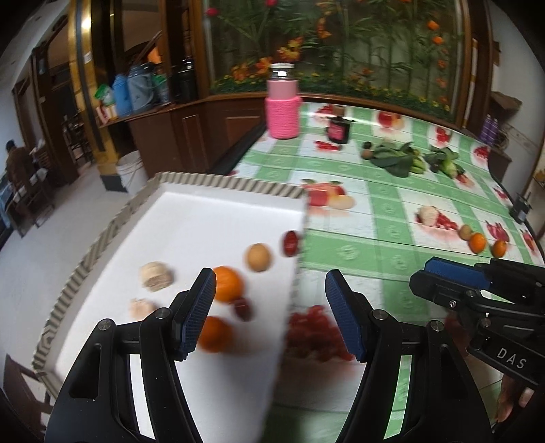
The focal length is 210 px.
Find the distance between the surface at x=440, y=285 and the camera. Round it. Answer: 9 cm, roughly.
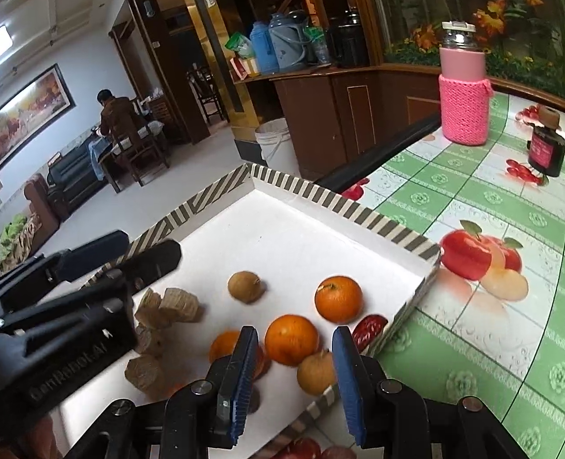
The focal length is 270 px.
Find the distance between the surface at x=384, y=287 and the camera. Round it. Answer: 19 cm, roughly.
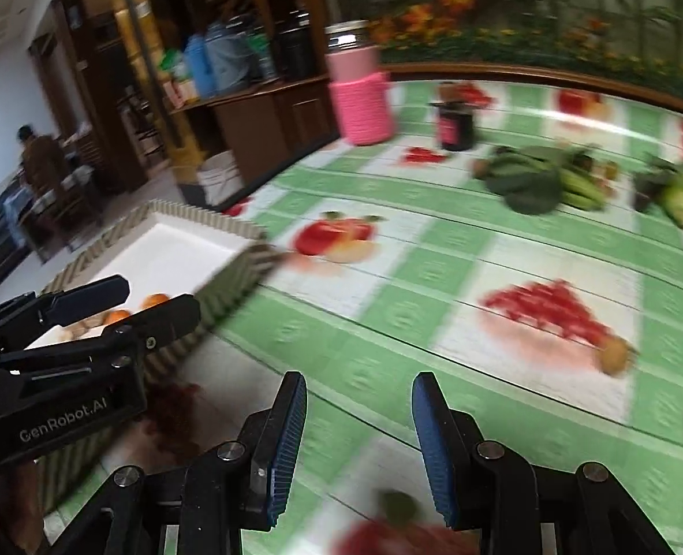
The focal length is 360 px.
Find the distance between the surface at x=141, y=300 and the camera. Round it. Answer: 31 cm, roughly.
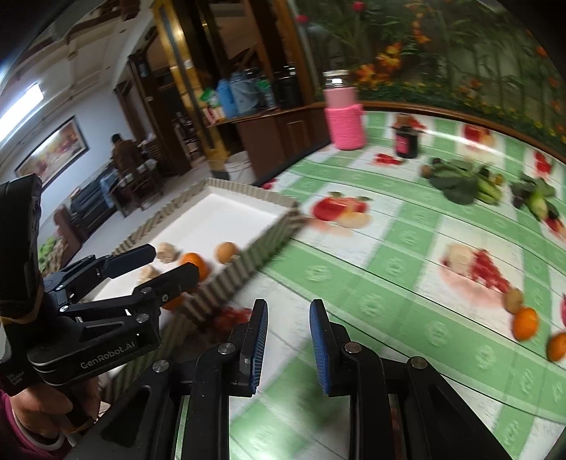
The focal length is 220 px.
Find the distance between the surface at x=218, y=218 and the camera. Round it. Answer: 33 cm, roughly.
